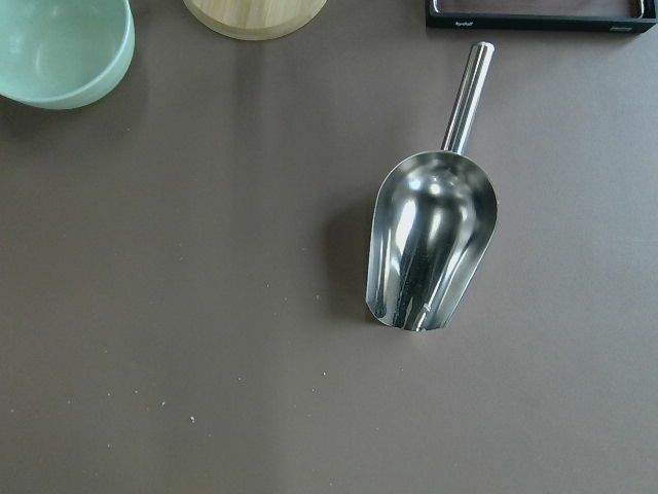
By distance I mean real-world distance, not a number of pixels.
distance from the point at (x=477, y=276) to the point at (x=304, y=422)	19 centimeters
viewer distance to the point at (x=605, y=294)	41 centimeters
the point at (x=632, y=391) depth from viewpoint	39 centimeters
